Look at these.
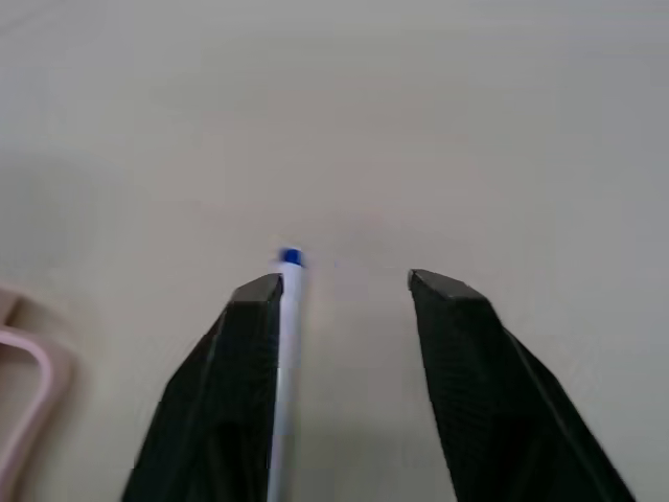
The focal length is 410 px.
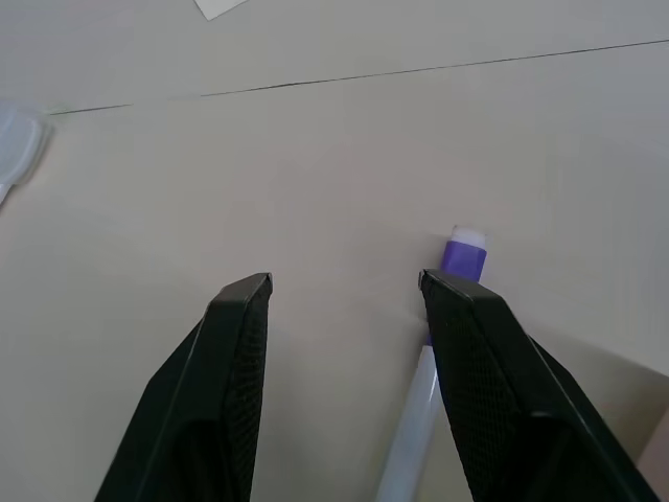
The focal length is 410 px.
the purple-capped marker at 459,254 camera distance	0.134 m
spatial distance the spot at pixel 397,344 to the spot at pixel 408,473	0.037 m
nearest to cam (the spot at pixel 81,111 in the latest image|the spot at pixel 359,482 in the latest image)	the spot at pixel 359,482 in the latest image
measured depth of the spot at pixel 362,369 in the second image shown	0.130 m
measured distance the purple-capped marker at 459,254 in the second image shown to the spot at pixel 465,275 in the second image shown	0.007 m
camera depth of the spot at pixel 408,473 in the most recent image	0.119 m
